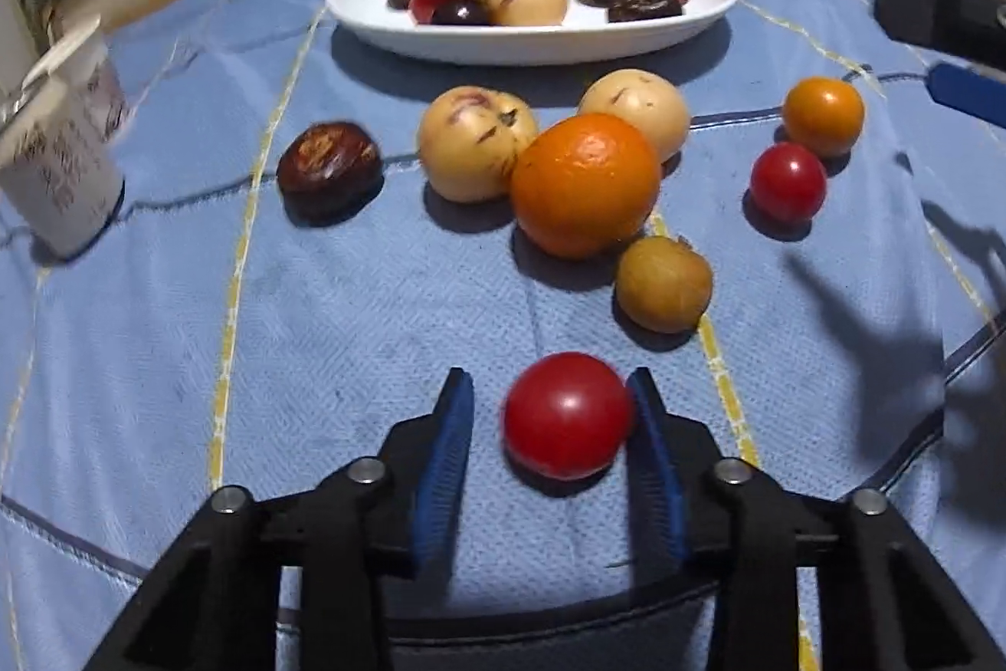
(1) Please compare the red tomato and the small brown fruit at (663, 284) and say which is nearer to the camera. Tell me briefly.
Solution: Closer: the small brown fruit
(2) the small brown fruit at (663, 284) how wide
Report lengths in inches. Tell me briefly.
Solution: Roughly 1.1 inches.
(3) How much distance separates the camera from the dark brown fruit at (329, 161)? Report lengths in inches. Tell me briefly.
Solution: Depth: 6.1 inches.
